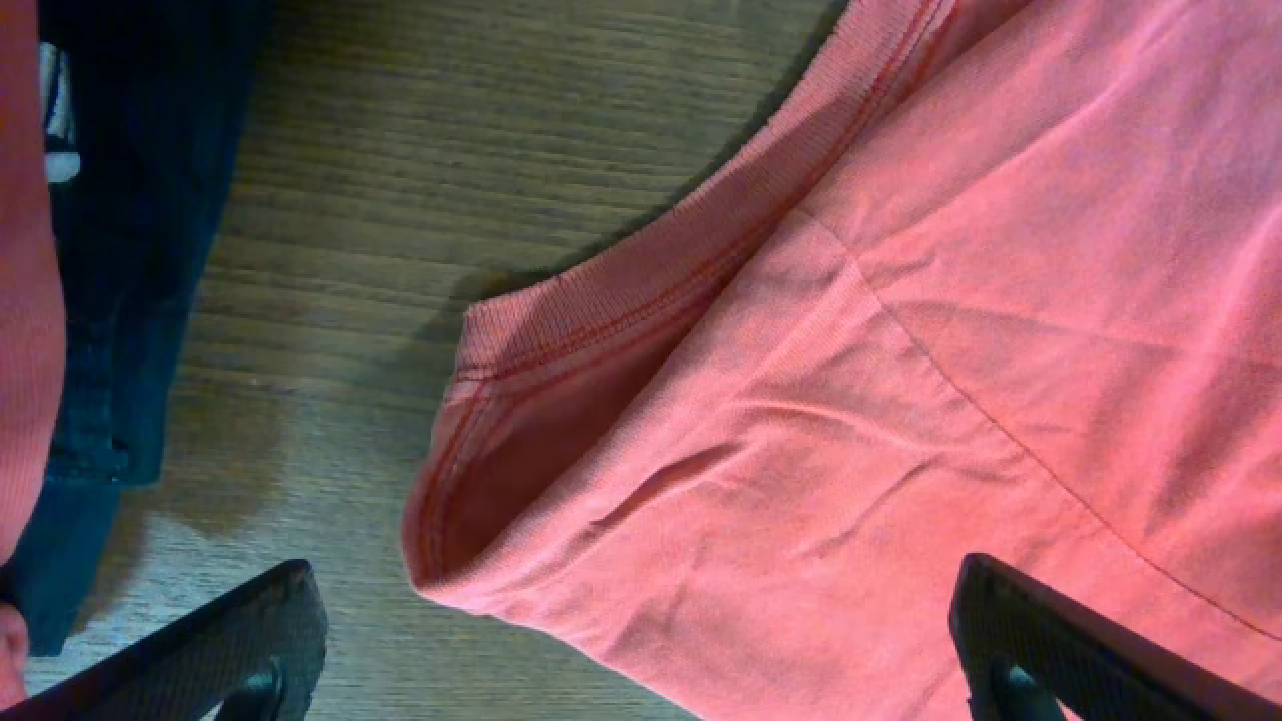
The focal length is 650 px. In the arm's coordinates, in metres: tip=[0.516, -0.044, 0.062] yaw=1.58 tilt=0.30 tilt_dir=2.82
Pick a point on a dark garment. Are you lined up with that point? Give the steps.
Dark garment: pixel (157, 51)
Going straight down, the gripper lands at: (611, 460)
Gap right in the image ≈ -0.080 m
Gap up in the image ≈ 0.082 m
Image right, in the arm's axes = (cos(yaw), sin(yaw)) = (cos(1.58), sin(1.58)) = (-0.009, 1.000)
Image up, in the arm's axes = (-sin(yaw), cos(yaw)) = (-1.000, -0.009)
Move = gap right × image right + gap up × image up = -0.080 × (-0.009, 1.000) + 0.082 × (-1.000, -0.009) = (-0.081, -0.081) m
Goal = tip + move = (0.516, -0.044) + (-0.081, -0.081) = (0.435, -0.125) m
Length of the move = √((-0.081)² + (-0.081)²) = 0.115 m
Lined up (within 0.02 m)? 0.115 ≥ 0.02, so no
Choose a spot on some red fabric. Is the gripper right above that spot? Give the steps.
Red fabric: pixel (918, 359)
Going straight down, the gripper lands at: (611, 460)
Gap right in the image ≈ 0.078 m
Gap up in the image ≈ 0.022 m
Image right, in the arm's axes = (cos(yaw), sin(yaw)) = (cos(1.58), sin(1.58)) = (-0.009, 1.000)
Image up, in the arm's axes = (-sin(yaw), cos(yaw)) = (-1.000, -0.009)
Move = gap right × image right + gap up × image up = 0.078 × (-0.009, 1.000) + 0.022 × (-1.000, -0.009) = (-0.023, 0.078) m
Goal = tip + move = (0.516, -0.044) + (-0.023, 0.078) = (0.493, 0.034) m
Length of the move = √((-0.023)² + 0.078²) = 0.081 m
Lined up (within 0.02 m)? 0.081 ≥ 0.02, so no
